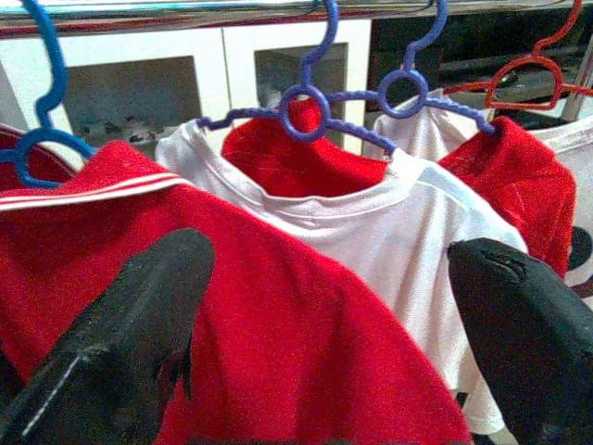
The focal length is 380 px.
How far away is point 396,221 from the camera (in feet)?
0.99

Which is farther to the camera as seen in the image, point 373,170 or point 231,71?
point 231,71

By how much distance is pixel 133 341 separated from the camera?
6.2 centimetres

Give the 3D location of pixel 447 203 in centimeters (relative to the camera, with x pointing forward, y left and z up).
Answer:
(29.1, -11.6, 1.6)

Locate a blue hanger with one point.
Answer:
[36, 139]

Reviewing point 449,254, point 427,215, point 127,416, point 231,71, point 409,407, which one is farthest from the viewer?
point 231,71

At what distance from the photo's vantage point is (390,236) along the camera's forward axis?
307 mm

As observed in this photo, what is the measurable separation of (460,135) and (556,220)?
14.8 cm

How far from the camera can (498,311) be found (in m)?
0.08

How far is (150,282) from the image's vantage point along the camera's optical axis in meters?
0.07

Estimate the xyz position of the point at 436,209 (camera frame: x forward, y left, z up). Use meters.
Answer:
(0.293, -0.108, 0.012)

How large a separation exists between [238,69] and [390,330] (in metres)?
0.71

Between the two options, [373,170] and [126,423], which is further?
[373,170]

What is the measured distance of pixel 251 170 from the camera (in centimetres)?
36.2

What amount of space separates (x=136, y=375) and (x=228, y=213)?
0.16m

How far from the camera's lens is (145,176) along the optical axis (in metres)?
0.20

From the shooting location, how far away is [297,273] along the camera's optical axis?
0.22 meters

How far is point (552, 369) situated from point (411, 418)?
15.9cm
